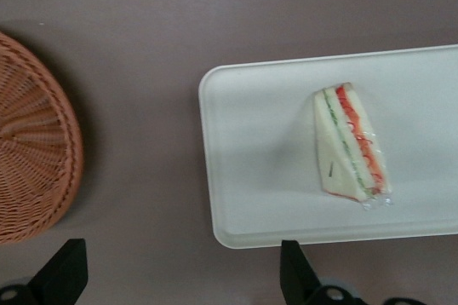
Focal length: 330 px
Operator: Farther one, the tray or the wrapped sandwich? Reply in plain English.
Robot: The tray is the farther one.
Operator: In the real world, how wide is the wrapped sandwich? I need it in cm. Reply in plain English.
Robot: Roughly 7.4 cm.
